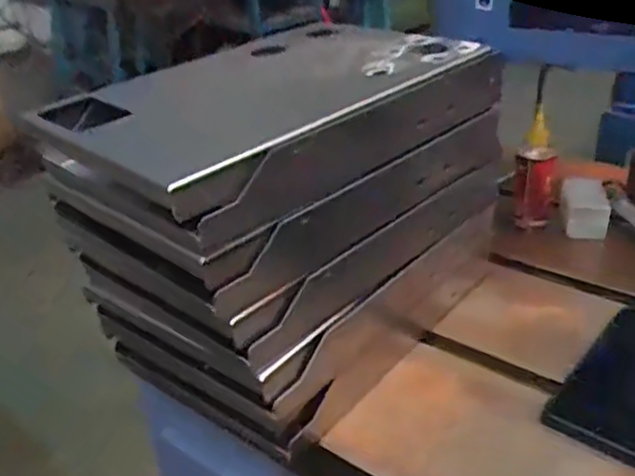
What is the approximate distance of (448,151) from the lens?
515mm

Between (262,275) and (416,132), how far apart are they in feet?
0.554

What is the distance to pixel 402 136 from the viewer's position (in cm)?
47.4

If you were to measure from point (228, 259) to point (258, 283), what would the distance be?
0.031 metres

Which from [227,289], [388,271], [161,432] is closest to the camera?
[227,289]

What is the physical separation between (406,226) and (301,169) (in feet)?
0.404

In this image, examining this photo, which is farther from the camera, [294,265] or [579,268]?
[579,268]

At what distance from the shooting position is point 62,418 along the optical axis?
1.761m

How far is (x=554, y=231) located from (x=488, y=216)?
18.4 cm

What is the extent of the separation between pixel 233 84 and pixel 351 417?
0.305 m

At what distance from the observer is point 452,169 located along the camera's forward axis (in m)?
0.530

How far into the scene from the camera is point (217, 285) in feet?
1.272

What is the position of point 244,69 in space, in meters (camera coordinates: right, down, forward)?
(-0.066, -0.152, 0.592)

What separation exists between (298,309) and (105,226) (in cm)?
17.0

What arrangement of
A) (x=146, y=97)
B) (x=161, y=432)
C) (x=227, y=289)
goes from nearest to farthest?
(x=227, y=289) → (x=146, y=97) → (x=161, y=432)

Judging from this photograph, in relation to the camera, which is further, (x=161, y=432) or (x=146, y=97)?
(x=161, y=432)

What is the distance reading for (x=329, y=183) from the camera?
1.418ft

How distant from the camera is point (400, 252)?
0.506 m

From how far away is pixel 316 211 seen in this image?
0.430 meters

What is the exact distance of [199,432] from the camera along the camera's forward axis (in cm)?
61.0

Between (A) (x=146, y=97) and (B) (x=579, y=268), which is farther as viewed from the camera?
(B) (x=579, y=268)

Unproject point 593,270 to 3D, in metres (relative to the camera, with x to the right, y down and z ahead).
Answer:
(0.280, 0.033, 0.667)

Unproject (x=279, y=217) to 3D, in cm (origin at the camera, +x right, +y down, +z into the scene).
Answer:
(-2.3, -1.3, 40.7)
